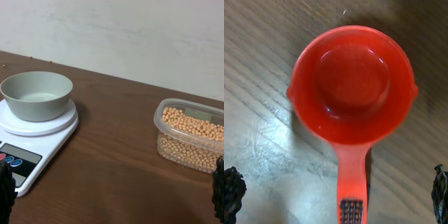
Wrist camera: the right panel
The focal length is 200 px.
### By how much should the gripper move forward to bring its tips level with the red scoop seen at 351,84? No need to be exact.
Approx. 6 centimetres.

